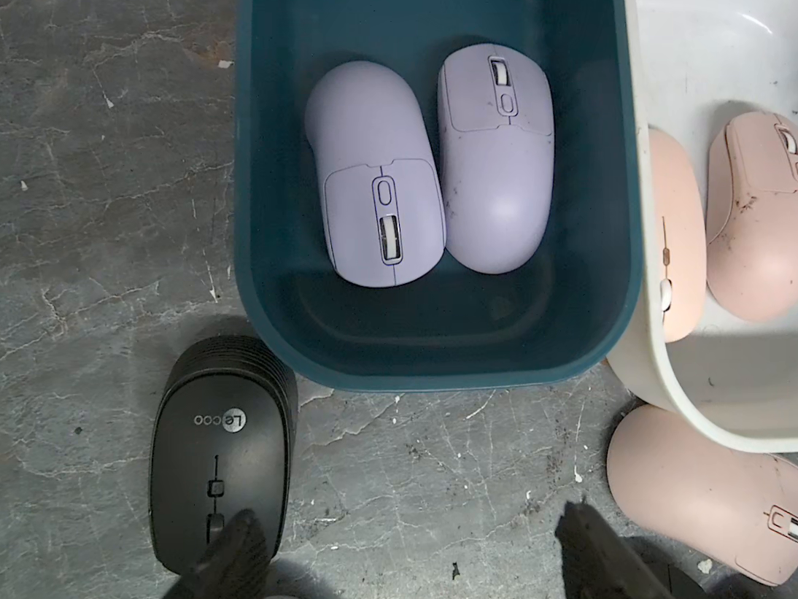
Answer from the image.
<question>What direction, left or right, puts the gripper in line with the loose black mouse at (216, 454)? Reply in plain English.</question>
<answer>Relative to the gripper, the loose black mouse at (216, 454) is on the left.</answer>
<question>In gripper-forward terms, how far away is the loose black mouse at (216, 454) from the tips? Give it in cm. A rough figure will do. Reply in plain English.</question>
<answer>Counting only the direction the gripper points, the loose black mouse at (216, 454) is ahead of the jaw tips by 9cm.</answer>
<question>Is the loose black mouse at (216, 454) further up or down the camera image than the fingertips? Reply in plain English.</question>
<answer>In the camera image, the loose black mouse at (216, 454) appears further up.</answer>
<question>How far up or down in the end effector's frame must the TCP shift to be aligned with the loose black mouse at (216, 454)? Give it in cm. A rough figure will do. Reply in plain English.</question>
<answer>The TCP, moving up or down in the gripper frame to center on the loose black mouse at (216, 454), needs to go 7cm down.</answer>
